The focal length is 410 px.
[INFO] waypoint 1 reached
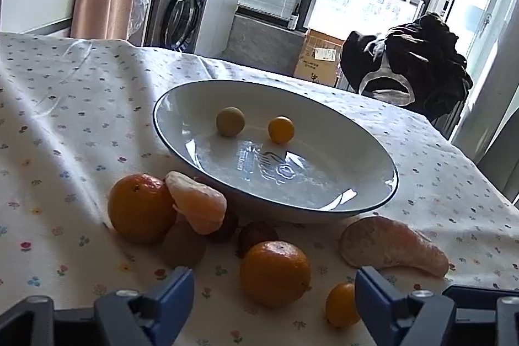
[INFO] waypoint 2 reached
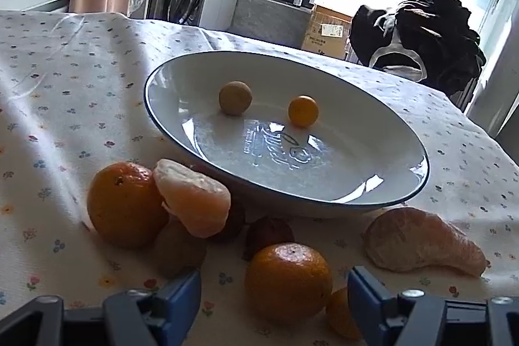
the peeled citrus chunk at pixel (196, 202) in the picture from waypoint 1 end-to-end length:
1.3 inches.
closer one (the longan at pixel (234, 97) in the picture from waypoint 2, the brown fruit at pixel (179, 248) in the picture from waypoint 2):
The brown fruit.
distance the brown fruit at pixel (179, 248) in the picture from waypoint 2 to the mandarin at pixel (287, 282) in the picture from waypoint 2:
2.1 inches.
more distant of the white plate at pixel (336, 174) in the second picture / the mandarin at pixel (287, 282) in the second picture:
The white plate.
